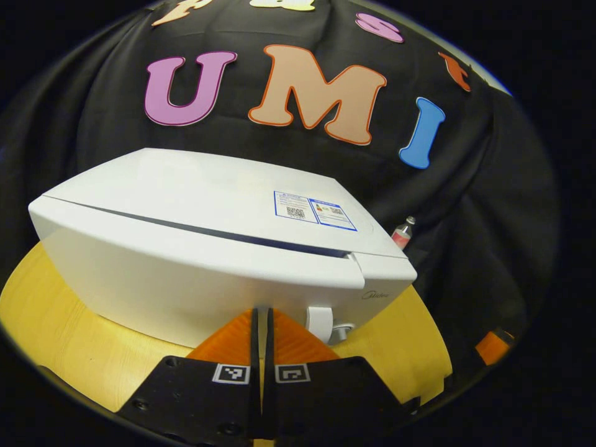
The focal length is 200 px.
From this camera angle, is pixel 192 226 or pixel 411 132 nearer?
pixel 192 226

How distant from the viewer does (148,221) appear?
11.1cm

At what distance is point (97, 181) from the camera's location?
0.415ft

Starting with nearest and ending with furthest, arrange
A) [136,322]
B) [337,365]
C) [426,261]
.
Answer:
[337,365] → [136,322] → [426,261]

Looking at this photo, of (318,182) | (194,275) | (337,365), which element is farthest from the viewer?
(318,182)

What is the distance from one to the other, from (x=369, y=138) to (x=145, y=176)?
0.557 meters

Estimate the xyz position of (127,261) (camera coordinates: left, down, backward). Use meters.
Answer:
(0.114, 0.029, -0.095)

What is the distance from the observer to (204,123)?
45.0 centimetres

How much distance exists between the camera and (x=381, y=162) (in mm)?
558

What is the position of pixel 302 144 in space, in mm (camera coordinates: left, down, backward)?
(-20, -246, -508)

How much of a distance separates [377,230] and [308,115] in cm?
41.7

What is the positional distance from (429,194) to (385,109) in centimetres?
37.5

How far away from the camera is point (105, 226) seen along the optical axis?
89 mm

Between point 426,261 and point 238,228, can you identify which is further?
point 426,261

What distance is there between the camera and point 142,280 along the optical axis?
0.107 m

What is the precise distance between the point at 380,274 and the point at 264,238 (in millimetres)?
95

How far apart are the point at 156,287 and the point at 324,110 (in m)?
0.553

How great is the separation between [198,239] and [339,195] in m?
0.212

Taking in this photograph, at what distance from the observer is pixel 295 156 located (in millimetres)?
528

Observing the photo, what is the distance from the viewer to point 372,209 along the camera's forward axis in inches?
25.37

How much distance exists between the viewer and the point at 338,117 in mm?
466

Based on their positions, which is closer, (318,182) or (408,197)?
(318,182)

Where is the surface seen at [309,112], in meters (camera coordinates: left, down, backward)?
(-0.044, -0.332, -0.452)
